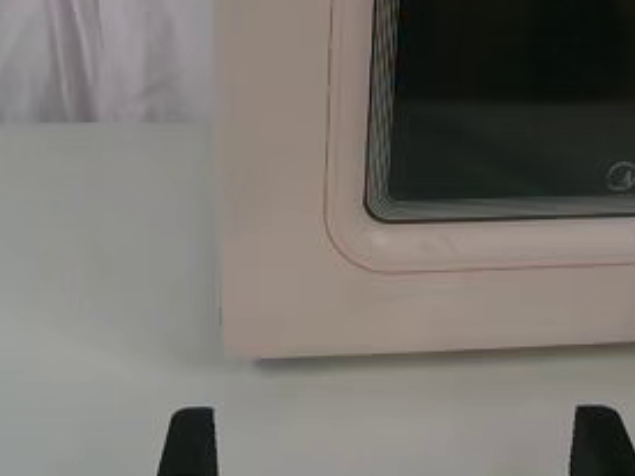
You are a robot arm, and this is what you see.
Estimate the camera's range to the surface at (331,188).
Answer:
33.9 cm, roughly.
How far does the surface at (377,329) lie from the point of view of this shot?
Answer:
Depth: 37.6 cm.
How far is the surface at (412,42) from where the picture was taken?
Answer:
31.8 cm.
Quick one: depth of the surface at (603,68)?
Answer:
I'd say 33.5 cm.
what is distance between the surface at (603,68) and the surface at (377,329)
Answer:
Looks like 13.6 cm.
